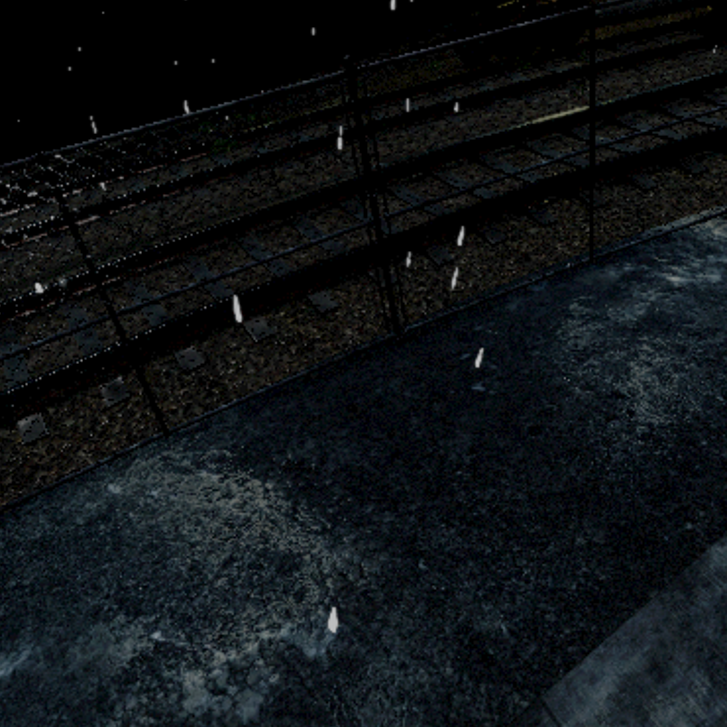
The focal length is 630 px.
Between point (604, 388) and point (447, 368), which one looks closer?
point (604, 388)

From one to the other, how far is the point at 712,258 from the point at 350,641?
4.52 metres

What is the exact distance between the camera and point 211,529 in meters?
3.85

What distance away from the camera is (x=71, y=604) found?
11.7ft

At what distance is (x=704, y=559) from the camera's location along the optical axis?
9.40 ft

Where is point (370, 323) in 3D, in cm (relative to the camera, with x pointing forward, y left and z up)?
(508, -5, 32)

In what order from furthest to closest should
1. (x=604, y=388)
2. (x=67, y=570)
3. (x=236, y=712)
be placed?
(x=604, y=388) > (x=67, y=570) > (x=236, y=712)

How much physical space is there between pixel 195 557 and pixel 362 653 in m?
1.21

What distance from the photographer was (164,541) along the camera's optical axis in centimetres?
385

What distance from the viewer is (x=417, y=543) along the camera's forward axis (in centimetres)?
347

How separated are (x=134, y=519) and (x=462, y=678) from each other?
2.29 metres

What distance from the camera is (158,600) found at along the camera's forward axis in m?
3.48

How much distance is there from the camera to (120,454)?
4.53 meters

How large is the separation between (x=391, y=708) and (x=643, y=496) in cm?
180

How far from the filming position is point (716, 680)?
2.42 metres

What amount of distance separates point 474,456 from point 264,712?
1.86 m

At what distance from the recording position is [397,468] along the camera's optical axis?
3990mm

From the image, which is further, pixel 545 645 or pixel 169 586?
pixel 169 586

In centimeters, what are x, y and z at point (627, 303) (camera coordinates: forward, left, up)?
(509, -215, 48)

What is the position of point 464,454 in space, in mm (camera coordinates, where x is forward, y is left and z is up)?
(3979, -640, -586)

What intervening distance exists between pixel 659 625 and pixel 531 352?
2.43m

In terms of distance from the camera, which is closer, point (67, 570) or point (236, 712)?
point (236, 712)

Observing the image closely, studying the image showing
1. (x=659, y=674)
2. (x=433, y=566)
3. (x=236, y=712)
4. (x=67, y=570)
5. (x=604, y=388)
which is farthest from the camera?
(x=604, y=388)
